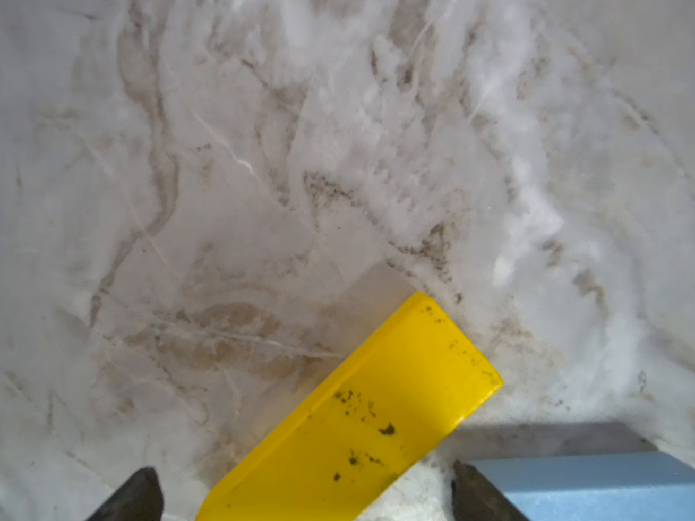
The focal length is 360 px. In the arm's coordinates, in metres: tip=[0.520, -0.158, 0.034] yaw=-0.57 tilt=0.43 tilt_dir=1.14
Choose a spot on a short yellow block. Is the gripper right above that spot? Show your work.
Short yellow block: pixel (353, 430)
Going straight down, the gripper lands at: (306, 475)
Gap right in the image: about 0.013 m
Gap up in the image: about 0.012 m
Image right, in the arm's axes = (cos(yaw), sin(yaw)) = (cos(-0.57), sin(-0.57)) = (0.842, -0.540)
Image up, in the arm's axes = (-sin(yaw), cos(yaw)) = (0.540, 0.842)
Move = gap right * image right + gap up * image up = 0.013 * (0.842, -0.540) + 0.012 * (0.540, 0.842) = (0.017, 0.003) m
Goal = tip + move = (0.520, -0.158) + (0.017, 0.003) = (0.537, -0.155) m
Length of the move = sqrt(0.017^2 + 0.003^2) = 0.017 m
Lined up (within 0.02 m)? 0.017 < 0.02, so yes
